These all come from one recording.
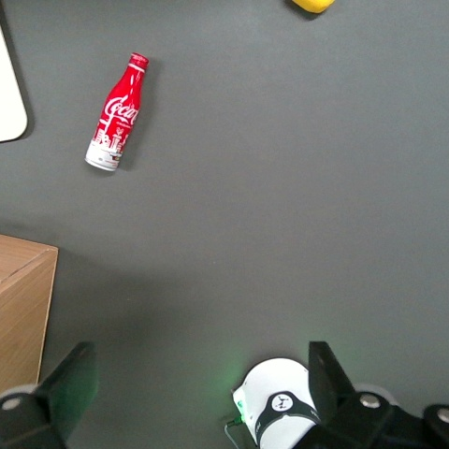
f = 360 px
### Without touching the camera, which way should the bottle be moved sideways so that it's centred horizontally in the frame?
right

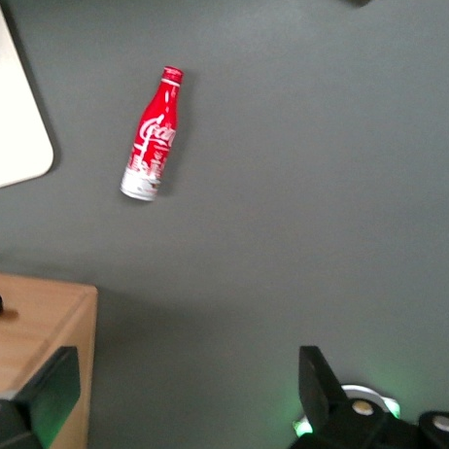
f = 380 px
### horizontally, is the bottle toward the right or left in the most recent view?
left

